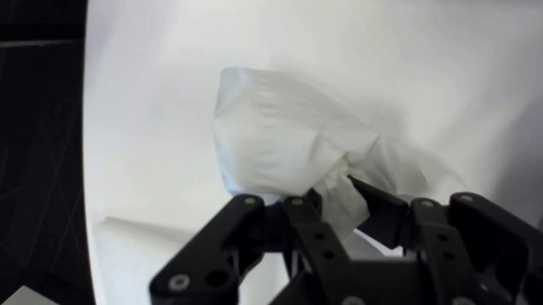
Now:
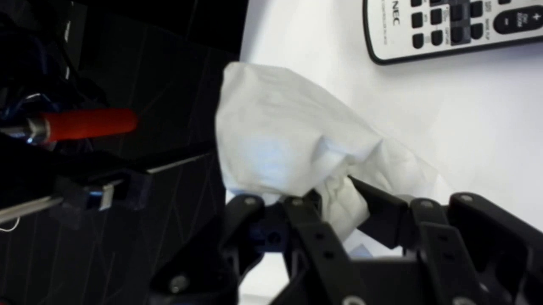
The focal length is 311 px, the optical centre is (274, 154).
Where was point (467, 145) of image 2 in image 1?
[375, 79]
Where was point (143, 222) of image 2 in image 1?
[43, 118]
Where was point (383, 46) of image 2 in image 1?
out of view
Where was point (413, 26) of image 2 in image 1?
out of view
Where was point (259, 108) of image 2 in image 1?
moved
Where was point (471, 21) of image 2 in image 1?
out of view
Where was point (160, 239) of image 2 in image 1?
[64, 140]
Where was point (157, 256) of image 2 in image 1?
[61, 158]
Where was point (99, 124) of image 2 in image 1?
out of view
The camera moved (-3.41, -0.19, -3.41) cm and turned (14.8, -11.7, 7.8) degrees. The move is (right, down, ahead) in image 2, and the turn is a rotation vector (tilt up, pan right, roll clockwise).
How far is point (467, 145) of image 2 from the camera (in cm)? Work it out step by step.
Match in image 1: (375, 79)
Lens distortion: small
Without the rotation = (375, 79) rotated by (-14.8, 11.7, -7.8) degrees = (440, 140)
Shift in x = 440 - 467 = -27 px
Pixels from centre = 440 - 274 = 166 px
Depth = (focal length * move right - pixels from centre * move ahead) / shift = (311 * (-3.41) - 166 * (-3.41)) / (-27) = (-1060.51 - (-566.06)) / (-27) = -494.45 / (-27) = 18.3 cm
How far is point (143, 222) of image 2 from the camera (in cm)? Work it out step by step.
Match in image 1: (43, 118)
Lens distortion: small
Without the rotation = (43, 118) rotated by (-14.8, 11.7, -7.8) degrees = (130, 223)
Shift in x = 130 - 143 = -13 px
Pixels from centre = 130 - 274 = -144 px
Depth = (focal length * move right - pixels from centre * move ahead) / shift = (311 * (-3.41) - (-144) * (-3.41)) / (-13) = (-1060.51 - 491.04) / (-13) = -1551.55 / (-13) = 119.3 cm
